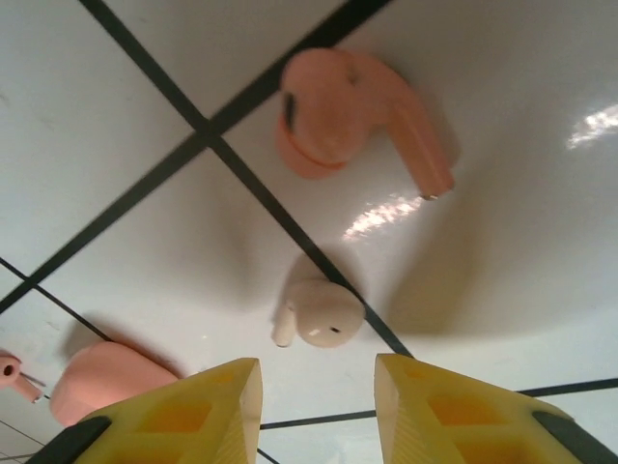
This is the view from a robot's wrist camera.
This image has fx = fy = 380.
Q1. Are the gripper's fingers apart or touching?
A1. The yellow gripper fingers are apart, with a gap between them.

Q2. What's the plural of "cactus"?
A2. Cacti or cactuses

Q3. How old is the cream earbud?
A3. Can't tell from the photo

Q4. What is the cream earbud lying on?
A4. White tiles with dark lines

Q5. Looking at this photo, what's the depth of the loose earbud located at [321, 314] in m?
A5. 0.084

